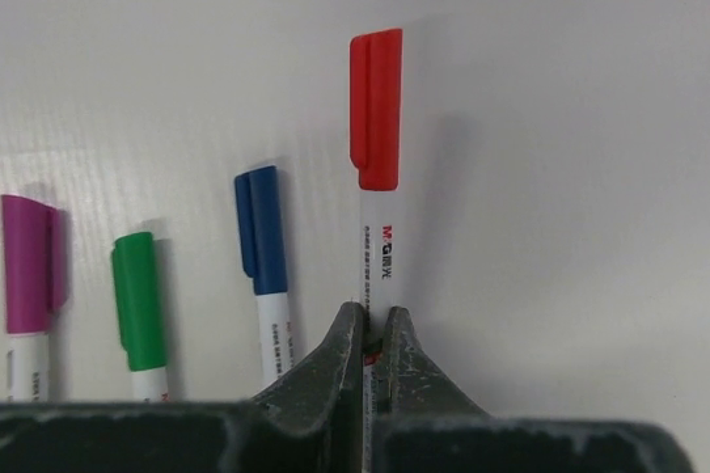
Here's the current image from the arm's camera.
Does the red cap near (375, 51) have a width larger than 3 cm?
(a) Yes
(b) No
b
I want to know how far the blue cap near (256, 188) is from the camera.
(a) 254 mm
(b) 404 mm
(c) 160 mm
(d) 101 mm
c
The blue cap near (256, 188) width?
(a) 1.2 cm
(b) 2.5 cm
a
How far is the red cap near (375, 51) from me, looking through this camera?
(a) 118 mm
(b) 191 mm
a
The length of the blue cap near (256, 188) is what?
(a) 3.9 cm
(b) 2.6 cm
a
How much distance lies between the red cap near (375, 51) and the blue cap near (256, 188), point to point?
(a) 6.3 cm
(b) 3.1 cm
a
